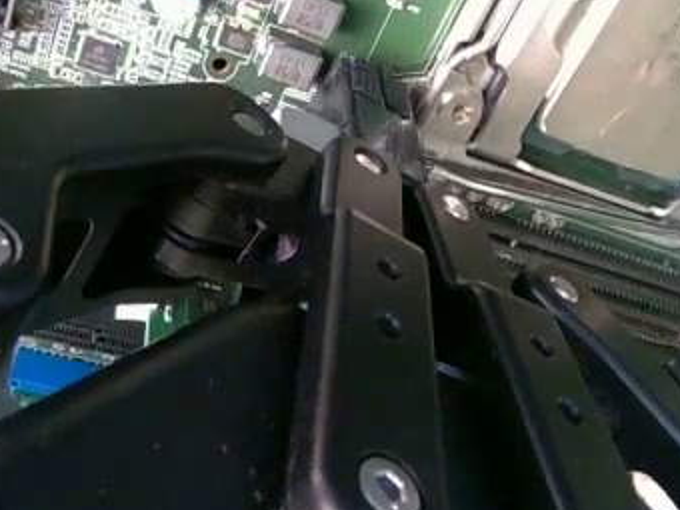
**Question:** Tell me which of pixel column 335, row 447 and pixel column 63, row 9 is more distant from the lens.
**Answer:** pixel column 63, row 9

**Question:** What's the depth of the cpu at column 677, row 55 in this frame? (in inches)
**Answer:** ~6.0 inches

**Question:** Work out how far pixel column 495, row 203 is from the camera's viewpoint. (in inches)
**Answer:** ~6.9 inches

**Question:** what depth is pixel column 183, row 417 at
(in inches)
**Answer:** ~2.9 inches

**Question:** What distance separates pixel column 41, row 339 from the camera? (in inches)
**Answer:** ~7.2 inches

